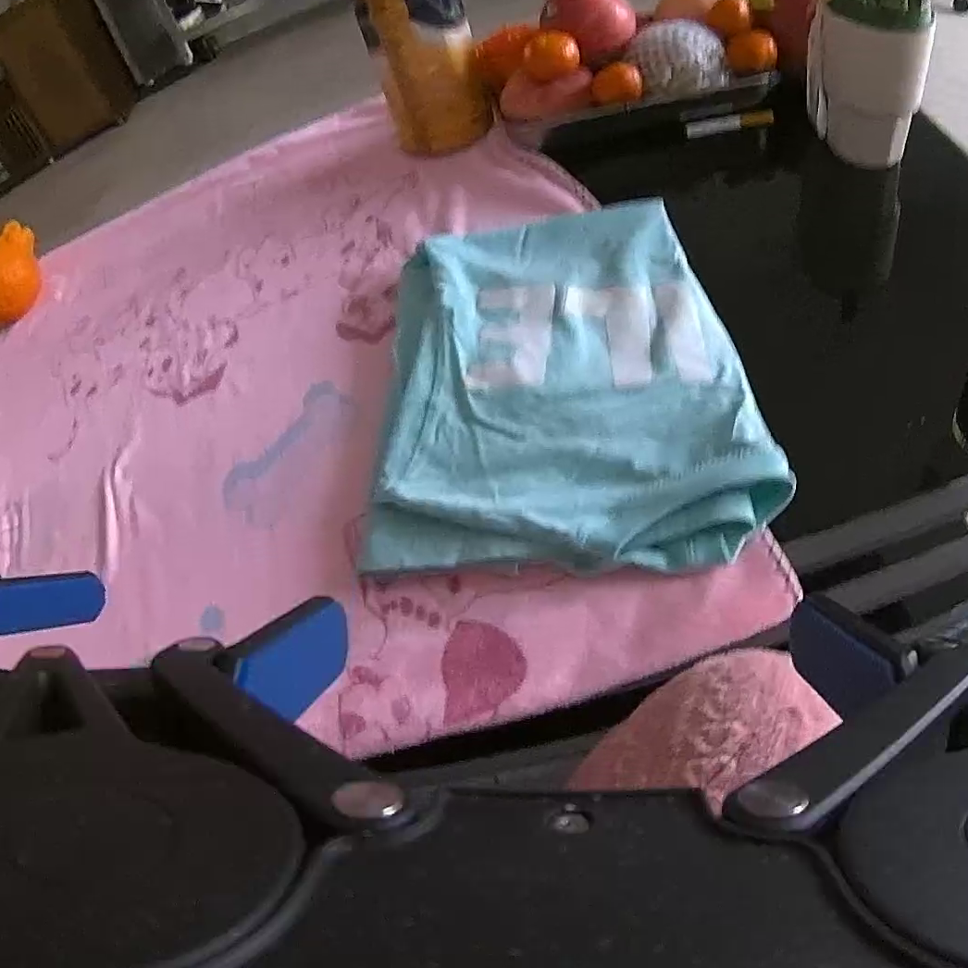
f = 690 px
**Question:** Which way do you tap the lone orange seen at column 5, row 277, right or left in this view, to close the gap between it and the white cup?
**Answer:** Right.

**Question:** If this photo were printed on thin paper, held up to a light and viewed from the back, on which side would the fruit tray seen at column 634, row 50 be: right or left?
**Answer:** Left.

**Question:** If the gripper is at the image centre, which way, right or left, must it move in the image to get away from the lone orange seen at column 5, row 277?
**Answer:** Right.

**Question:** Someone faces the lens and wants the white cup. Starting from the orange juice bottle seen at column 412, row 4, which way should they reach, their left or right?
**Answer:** Left.

